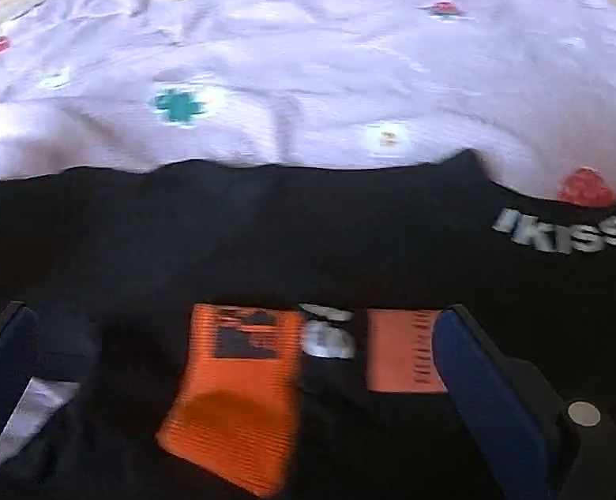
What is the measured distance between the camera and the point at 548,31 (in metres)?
0.433

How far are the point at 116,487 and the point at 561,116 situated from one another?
38.8cm

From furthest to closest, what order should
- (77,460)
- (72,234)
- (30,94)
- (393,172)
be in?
(30,94), (393,172), (72,234), (77,460)

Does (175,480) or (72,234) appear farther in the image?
(72,234)

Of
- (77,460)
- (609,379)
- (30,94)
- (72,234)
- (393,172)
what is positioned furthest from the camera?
(30,94)

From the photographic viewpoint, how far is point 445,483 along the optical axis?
182 millimetres

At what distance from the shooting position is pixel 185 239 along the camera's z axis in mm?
261

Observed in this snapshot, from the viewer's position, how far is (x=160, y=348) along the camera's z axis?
0.219 metres

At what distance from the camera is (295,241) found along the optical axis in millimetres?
262

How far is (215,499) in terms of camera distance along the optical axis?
0.579ft

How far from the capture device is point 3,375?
0.085 meters

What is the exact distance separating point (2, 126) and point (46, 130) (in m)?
0.048

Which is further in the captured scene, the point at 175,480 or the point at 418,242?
the point at 418,242

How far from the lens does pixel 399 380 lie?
21.4cm

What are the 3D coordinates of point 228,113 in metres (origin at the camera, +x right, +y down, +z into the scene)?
(-0.057, -0.099, 0.336)

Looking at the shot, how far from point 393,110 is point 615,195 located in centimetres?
18.1

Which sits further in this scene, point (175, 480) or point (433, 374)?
point (433, 374)

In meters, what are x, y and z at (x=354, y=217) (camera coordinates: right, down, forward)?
(0.027, -0.018, 0.273)

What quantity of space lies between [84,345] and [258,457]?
97 mm

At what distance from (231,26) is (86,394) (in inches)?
14.48

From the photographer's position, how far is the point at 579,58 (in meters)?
0.401

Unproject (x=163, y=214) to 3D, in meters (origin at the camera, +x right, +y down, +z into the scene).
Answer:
(-0.083, -0.019, 0.269)

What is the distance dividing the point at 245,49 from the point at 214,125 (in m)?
0.108
